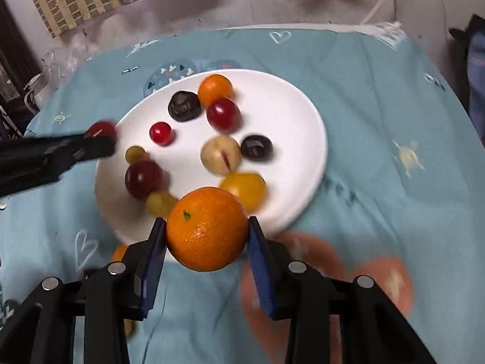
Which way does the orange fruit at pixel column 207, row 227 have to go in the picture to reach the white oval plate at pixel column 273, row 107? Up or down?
up
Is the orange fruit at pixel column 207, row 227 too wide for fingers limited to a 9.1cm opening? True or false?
false
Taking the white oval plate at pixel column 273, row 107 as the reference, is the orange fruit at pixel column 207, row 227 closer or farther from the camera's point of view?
closer
